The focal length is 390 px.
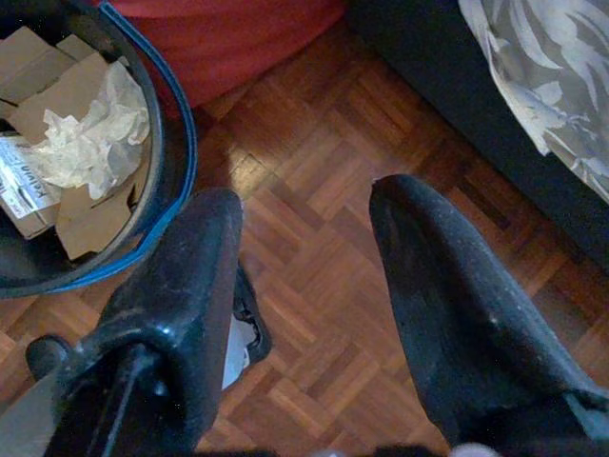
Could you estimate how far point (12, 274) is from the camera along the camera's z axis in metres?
0.42

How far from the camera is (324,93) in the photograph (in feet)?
2.01

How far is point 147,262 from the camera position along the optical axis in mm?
65

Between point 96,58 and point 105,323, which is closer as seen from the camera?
point 105,323

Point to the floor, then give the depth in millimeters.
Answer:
[314,238], 636 millimeters

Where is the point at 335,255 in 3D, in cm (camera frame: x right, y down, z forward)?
(5.4, 5.3, 64.0)

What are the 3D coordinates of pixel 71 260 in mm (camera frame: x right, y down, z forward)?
(-274, 43, 450)

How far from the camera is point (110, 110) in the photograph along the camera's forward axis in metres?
0.46

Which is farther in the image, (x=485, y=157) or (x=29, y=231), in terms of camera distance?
(x=485, y=157)

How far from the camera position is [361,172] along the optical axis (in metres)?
0.63

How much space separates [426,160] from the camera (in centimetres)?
63.3

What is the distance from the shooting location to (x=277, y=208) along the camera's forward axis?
630mm

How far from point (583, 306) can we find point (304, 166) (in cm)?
56.6

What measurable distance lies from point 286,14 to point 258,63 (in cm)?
8.7

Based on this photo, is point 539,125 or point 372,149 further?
point 372,149

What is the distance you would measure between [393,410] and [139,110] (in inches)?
24.57

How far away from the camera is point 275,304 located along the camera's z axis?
0.64 meters

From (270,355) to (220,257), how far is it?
2.040ft
